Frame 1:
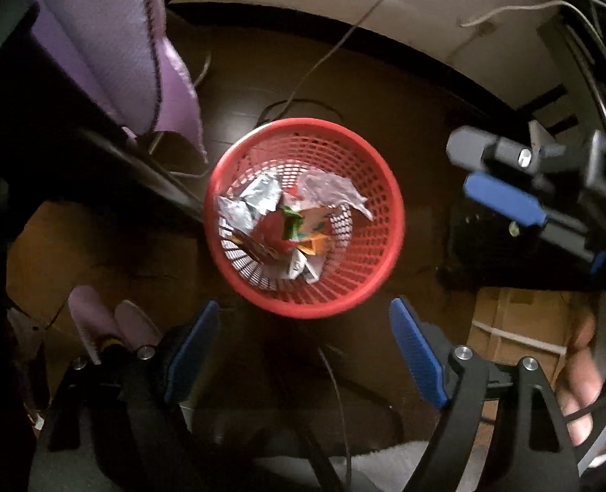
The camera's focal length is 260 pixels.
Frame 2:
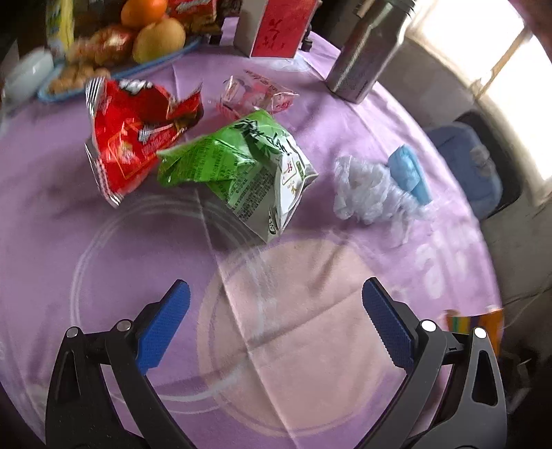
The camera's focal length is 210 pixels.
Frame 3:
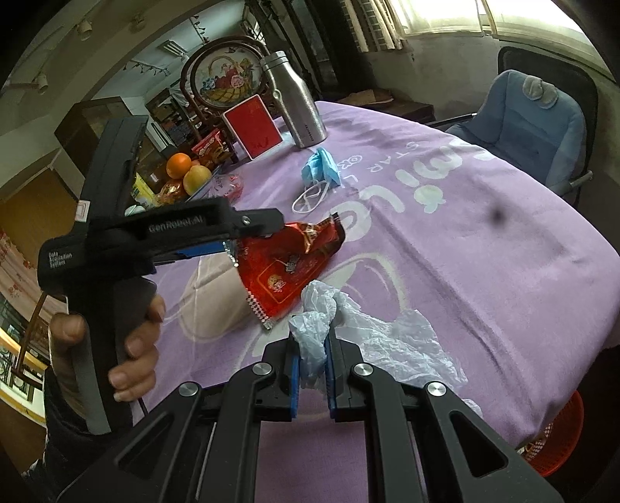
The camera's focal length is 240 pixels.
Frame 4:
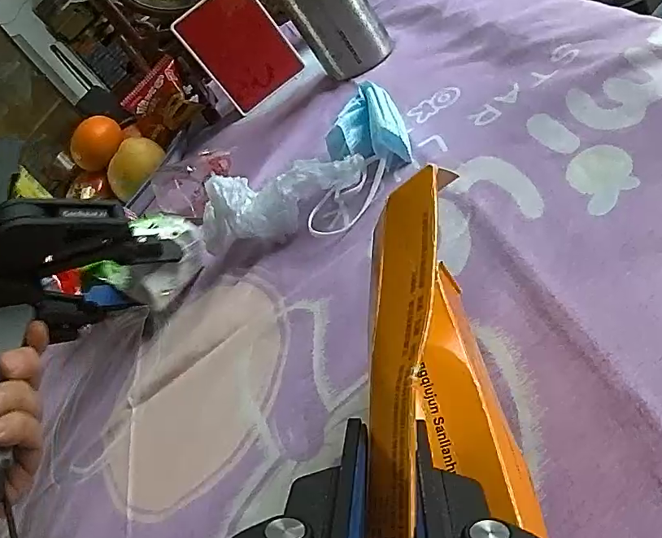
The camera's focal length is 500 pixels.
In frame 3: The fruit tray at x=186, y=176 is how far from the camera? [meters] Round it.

0.51

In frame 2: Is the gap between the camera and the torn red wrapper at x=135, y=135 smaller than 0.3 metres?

Yes

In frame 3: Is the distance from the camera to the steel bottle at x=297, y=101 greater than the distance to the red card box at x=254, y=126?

No

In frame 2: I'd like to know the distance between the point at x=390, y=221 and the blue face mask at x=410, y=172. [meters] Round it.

0.06

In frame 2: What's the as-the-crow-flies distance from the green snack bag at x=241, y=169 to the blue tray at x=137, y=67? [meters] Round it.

0.22

